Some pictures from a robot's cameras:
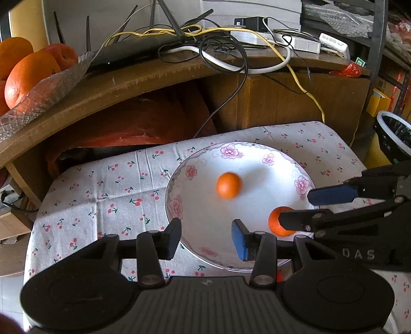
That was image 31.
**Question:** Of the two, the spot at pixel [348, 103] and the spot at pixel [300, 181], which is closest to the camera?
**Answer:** spot at pixel [300, 181]

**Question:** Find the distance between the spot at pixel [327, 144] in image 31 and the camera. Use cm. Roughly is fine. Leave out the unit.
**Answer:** 31

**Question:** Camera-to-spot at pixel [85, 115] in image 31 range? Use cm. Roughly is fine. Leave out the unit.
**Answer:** 19

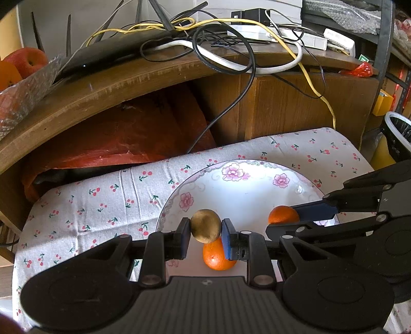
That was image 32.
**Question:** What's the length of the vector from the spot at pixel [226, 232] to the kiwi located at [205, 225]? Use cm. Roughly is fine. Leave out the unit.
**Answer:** 3

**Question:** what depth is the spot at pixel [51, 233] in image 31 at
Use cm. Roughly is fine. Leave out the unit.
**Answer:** 21

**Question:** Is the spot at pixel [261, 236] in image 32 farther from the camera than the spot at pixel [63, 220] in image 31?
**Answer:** No.

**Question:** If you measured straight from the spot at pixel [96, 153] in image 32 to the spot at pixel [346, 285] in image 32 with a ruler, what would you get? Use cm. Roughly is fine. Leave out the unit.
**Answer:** 29

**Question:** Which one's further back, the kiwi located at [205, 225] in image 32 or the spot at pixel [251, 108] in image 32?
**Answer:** spot at pixel [251, 108] in image 32

